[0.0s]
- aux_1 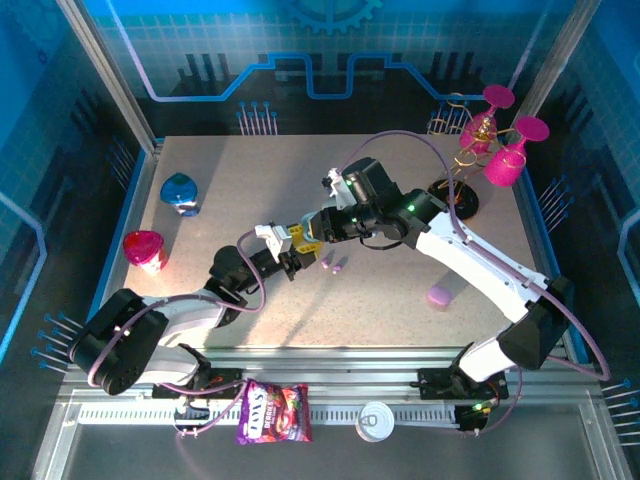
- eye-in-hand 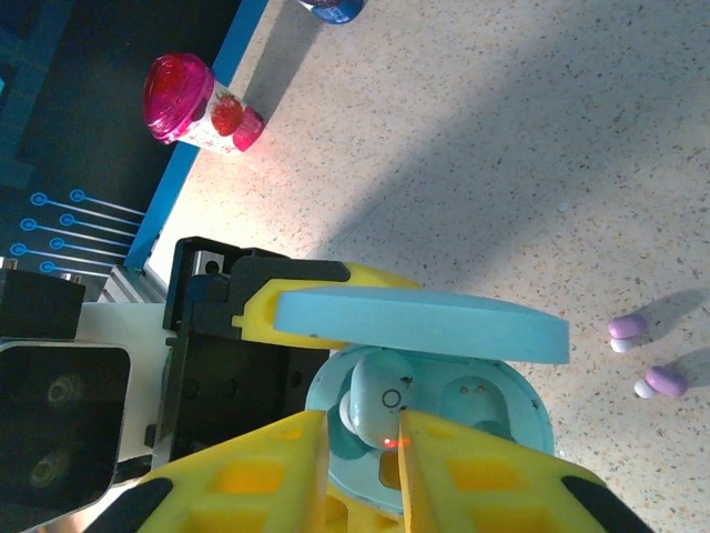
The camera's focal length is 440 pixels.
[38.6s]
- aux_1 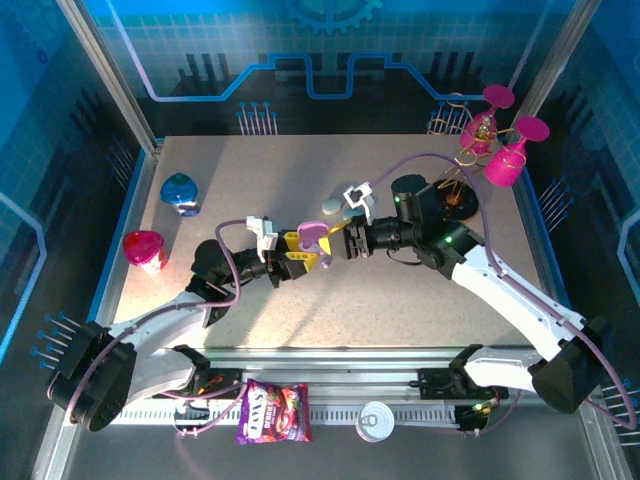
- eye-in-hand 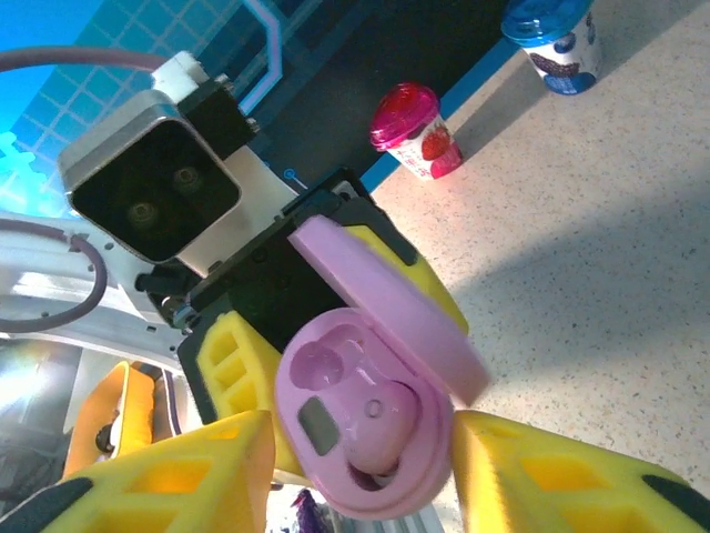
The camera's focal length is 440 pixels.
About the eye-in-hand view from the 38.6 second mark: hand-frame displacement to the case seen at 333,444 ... 0.7 cm to the left / 1.1 cm down / 0.6 cm forward
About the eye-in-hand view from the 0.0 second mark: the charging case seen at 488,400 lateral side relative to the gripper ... right
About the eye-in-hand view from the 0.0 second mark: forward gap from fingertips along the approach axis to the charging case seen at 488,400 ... 0.7 cm
